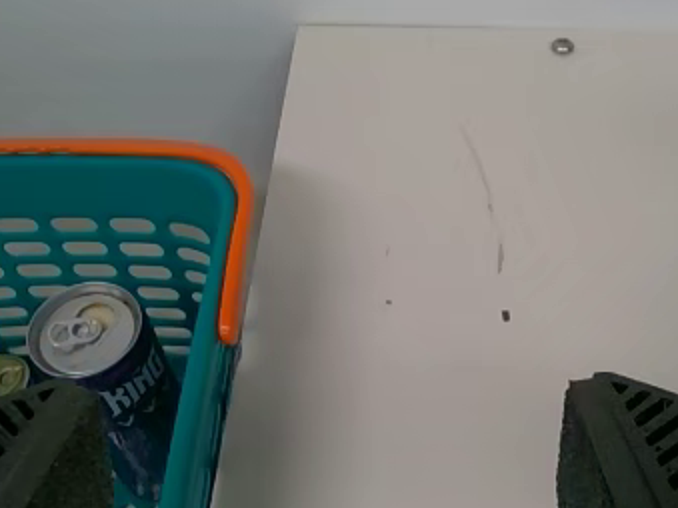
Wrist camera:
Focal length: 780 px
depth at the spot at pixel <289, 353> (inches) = 14.8
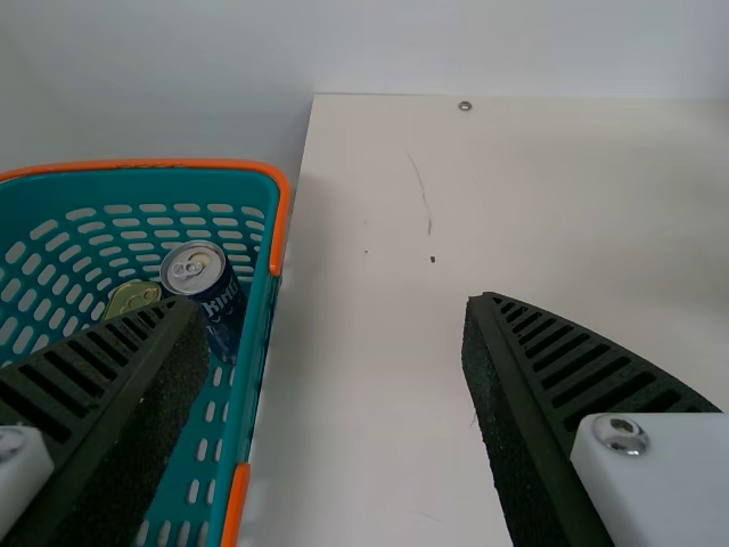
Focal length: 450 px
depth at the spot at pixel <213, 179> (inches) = 15.7
